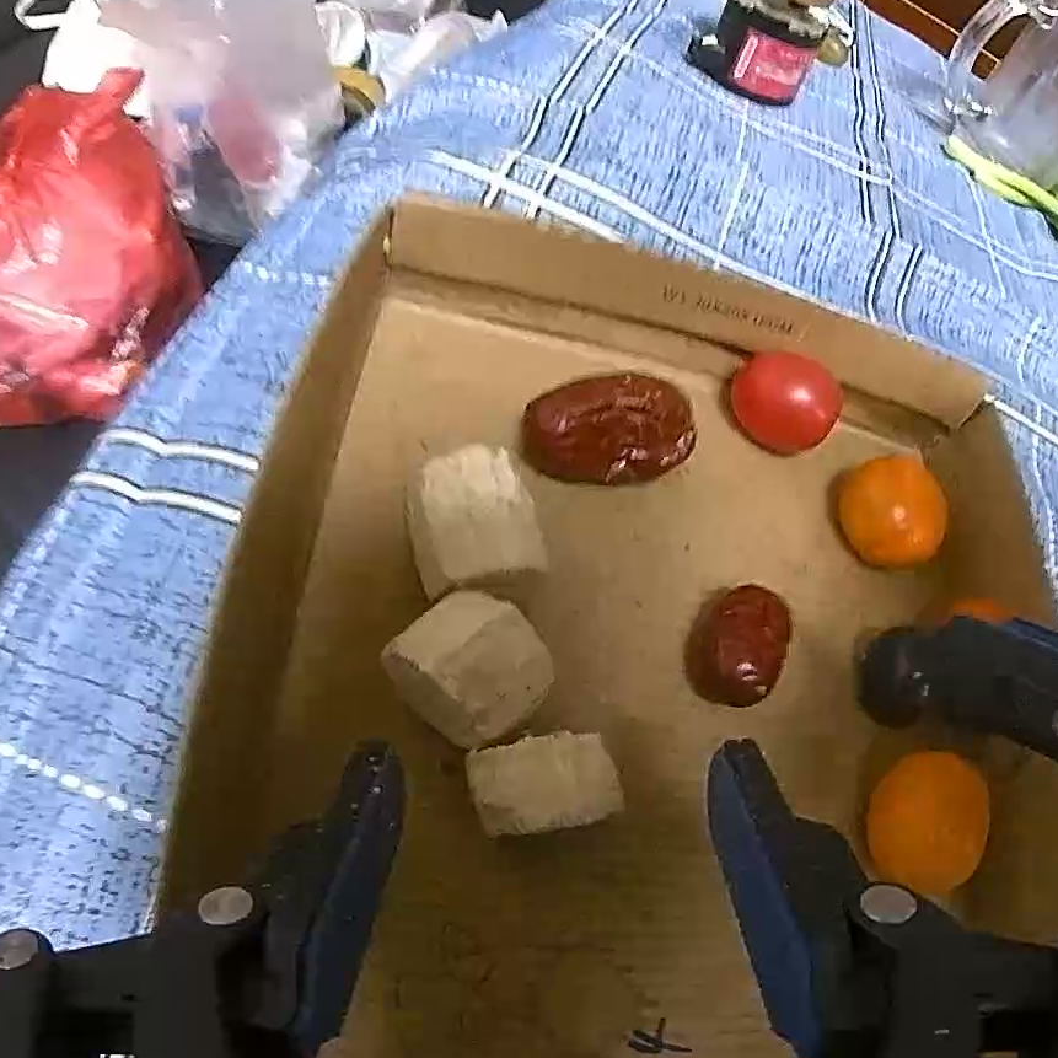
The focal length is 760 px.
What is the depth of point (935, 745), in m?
0.193
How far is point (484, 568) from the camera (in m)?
0.152
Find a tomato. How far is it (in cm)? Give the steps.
Pixel: (782, 395)
Edge pixels: (746, 361), (823, 439)
Span in the image = √((823 − 746)² + (439 − 361)²) = 110 px
Actual span ≈ 3.2 cm
Distance = focal length × actual span ÷ span in the image = 760 × 3.2 ÷ 110 = 22.1 cm
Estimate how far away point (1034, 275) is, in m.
0.344
